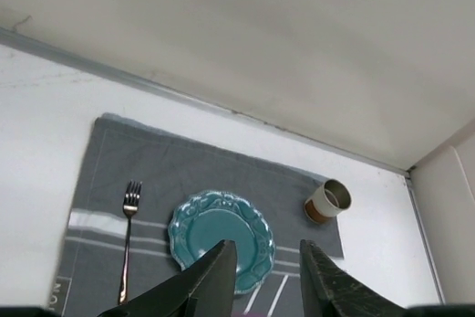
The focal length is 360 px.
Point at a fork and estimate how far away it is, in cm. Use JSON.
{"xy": [134, 187], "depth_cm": 61.5}
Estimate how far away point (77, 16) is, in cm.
62.1
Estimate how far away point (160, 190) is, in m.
0.64
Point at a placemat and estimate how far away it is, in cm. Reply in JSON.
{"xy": [177, 167], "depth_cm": 68.1}
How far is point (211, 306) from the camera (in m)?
0.10
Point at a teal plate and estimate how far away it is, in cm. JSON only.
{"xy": [215, 216], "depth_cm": 67.5}
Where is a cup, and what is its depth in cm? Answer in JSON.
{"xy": [330, 199], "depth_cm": 80.7}
